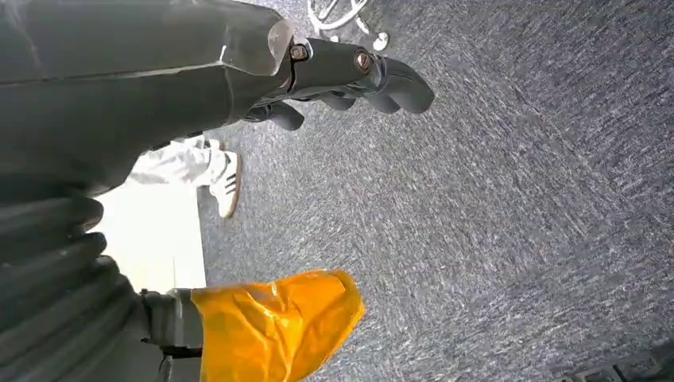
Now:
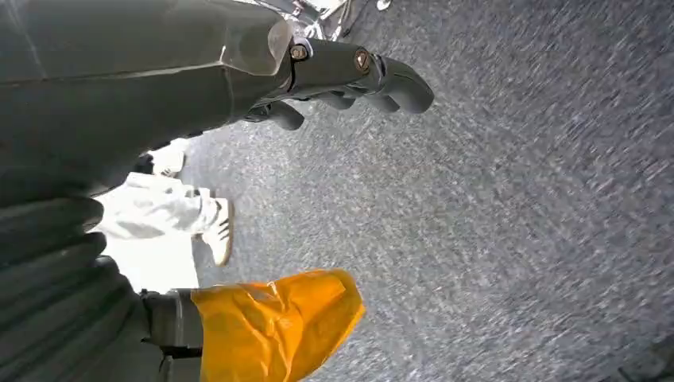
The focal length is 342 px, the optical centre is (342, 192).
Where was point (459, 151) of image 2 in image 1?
[483, 132]
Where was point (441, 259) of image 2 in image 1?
[449, 239]
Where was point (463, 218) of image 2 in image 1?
[478, 200]
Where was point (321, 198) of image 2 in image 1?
[333, 165]
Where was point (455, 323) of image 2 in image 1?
[454, 302]
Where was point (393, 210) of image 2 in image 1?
[406, 184]
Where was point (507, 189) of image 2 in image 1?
[528, 176]
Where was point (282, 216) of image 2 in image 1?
[291, 177]
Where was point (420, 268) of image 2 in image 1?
[427, 245]
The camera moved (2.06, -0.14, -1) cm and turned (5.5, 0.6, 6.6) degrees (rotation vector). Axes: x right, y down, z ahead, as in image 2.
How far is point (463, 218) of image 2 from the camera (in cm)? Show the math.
Match in image 1: (478, 200)
Lens distortion: small
Corrected for the turn = (478, 200) rotated by (-5.5, -0.6, -6.6) degrees = (476, 217)
Shift in x = 476 − 463 = 13 px
Pixels from centre = 476 − 342 = 134 px
Depth = (focal length × move right − pixels from centre × move ahead) / shift = (342 × 2.06 − 134 × (-1)) / 13 = (704.52 − (-134)) / 13 = 838.52 / 13 = 64.5 cm
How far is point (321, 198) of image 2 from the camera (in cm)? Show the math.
Match in image 1: (333, 165)
Lens distortion: small
Corrected for the turn = (333, 165) rotated by (-5.5, -0.6, -6.6) degrees = (328, 199)
Shift in x = 328 − 321 = 7 px, too small to triangulate
Estimated depth ≈ 96.2 cm
